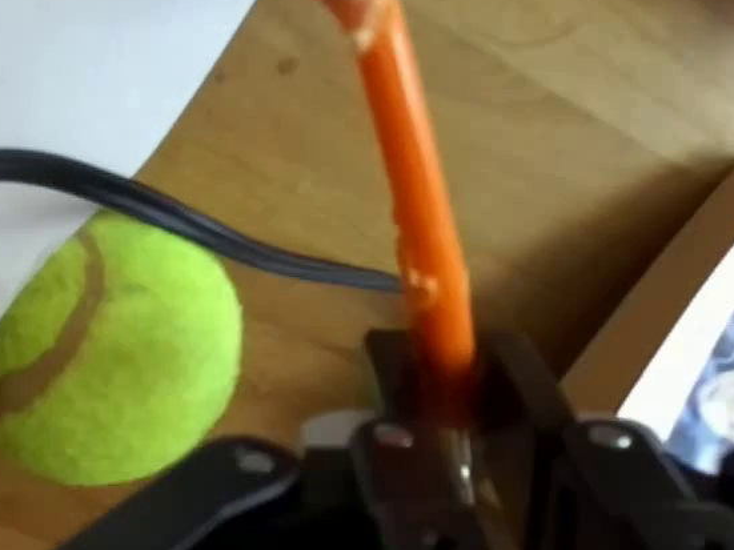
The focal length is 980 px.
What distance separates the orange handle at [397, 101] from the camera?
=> About 13.7 centimetres
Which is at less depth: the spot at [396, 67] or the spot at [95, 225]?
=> The spot at [396, 67]
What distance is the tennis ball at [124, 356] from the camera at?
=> About 18.2 centimetres
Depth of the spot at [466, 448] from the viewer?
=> About 16.1 centimetres
